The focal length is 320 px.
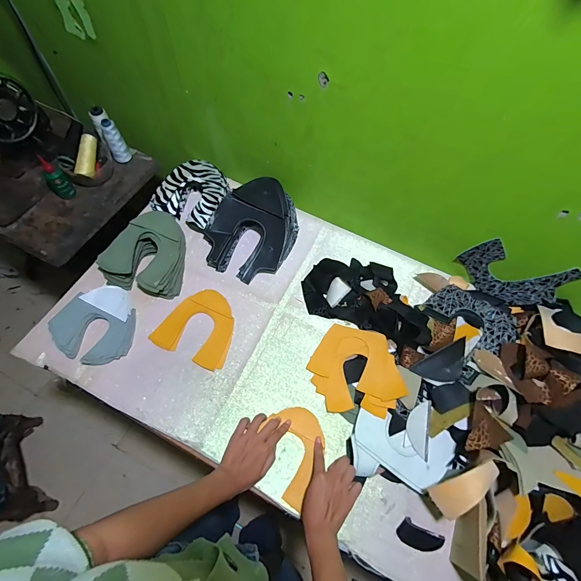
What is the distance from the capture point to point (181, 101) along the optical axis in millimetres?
780

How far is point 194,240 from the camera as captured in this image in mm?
789

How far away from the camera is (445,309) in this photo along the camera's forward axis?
71.2 centimetres

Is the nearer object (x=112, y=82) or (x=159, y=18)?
(x=159, y=18)

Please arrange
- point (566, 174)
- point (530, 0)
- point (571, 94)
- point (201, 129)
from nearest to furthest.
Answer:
1. point (530, 0)
2. point (571, 94)
3. point (566, 174)
4. point (201, 129)

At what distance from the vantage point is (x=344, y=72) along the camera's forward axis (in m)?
0.525

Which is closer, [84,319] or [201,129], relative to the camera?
[84,319]

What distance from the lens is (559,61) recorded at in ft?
1.282

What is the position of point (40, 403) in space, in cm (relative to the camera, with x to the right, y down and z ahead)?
(-108.5, 49.2, 139.0)

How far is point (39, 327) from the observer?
0.666 m

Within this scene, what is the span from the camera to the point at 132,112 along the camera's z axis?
87.8 cm

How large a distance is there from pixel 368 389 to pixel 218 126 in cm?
69.8

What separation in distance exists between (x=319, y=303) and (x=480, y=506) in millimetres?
444

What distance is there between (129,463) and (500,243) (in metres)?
1.461

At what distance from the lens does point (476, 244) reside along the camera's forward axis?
664 millimetres

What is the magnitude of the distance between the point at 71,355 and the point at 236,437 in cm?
38.8

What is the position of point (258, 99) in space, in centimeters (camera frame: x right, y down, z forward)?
(-6.5, -38.5, 64.4)

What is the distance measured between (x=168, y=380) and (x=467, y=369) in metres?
0.597

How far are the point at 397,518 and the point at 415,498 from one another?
4.7 cm

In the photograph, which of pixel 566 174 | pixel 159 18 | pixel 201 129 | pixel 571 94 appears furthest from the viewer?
pixel 201 129

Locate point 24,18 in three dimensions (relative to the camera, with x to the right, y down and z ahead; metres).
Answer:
(-0.636, -0.650, 0.767)

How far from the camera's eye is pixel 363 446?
1.894 feet

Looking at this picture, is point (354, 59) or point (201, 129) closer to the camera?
point (354, 59)
